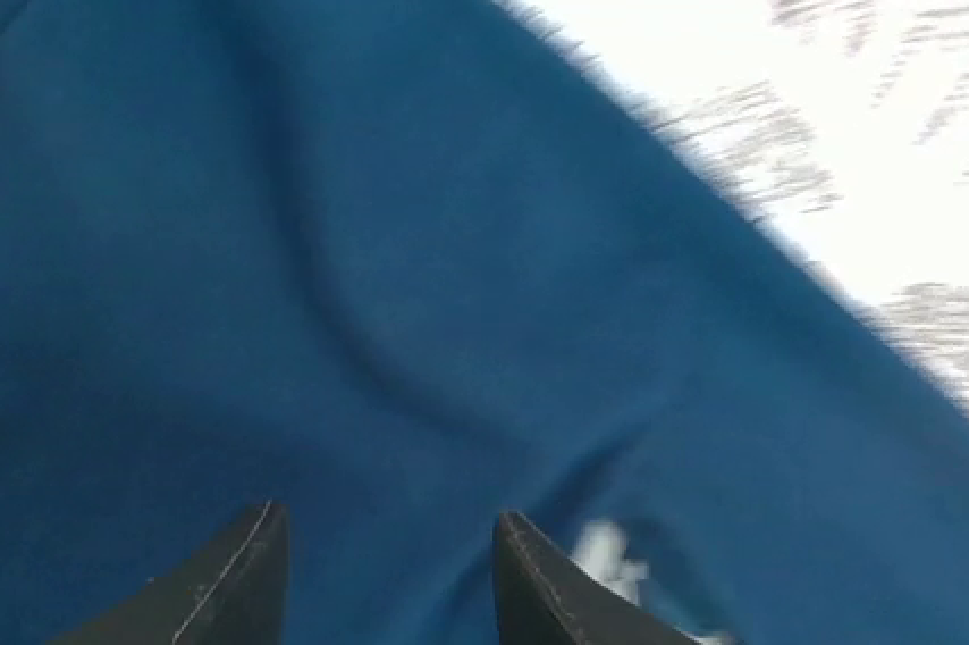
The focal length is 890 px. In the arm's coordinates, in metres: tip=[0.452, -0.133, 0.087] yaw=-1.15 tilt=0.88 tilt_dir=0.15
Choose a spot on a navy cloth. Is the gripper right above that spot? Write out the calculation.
Navy cloth: at (128, 203)
Spot straight below the gripper: (300, 486)
Error right in the picture ≈ -0.039 m
Error up in the picture ≈ 0.064 m
Picture right, in the arm's axes = (cos(yaw), sin(yaw)) = (cos(-1.15), sin(-1.15)) = (0.408, -0.913)
Picture up, in the arm's axes = (-sin(yaw), cos(yaw)) = (0.913, 0.408)
Move = error right × picture right + error up × picture up = -0.039 × (0.408, -0.913) + 0.064 × (0.913, 0.408) = (0.043, 0.062) m
Target = tip + move = (0.452, -0.133) + (0.043, 0.062) = (0.495, -0.071) m
Length of the move = √(0.043² + 0.062²) = 0.075 m
Lined up (within 0.02 m)? 0.075 ≥ 0.02, so no
